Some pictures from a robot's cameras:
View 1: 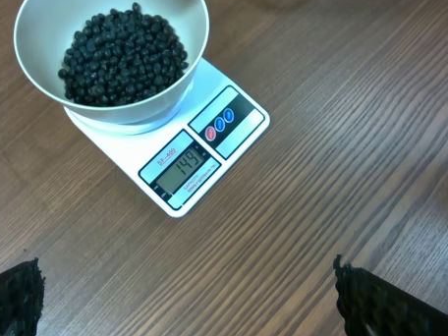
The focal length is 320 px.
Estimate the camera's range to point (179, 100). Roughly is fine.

31 centimetres

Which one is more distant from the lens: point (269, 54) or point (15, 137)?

point (269, 54)

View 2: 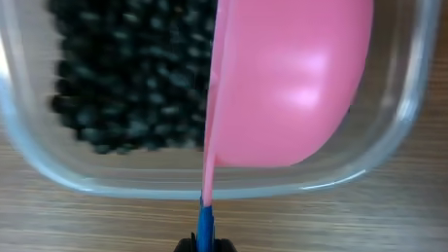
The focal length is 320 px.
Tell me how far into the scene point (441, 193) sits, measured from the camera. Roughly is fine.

21 centimetres

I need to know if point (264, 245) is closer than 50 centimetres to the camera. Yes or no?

yes

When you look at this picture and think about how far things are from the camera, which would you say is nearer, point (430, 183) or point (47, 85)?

point (47, 85)

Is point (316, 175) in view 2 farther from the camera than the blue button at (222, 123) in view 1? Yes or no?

no

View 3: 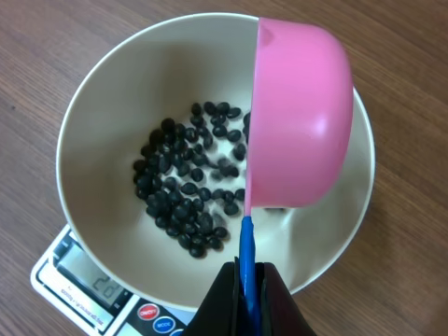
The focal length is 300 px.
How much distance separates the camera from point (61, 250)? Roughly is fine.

23 centimetres

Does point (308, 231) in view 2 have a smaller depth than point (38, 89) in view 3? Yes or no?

yes

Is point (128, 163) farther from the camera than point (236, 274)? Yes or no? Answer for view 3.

yes

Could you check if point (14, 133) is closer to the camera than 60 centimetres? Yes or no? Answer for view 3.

yes

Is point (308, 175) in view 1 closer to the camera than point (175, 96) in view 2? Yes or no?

no

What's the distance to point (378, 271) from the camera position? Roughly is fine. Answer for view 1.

33 centimetres

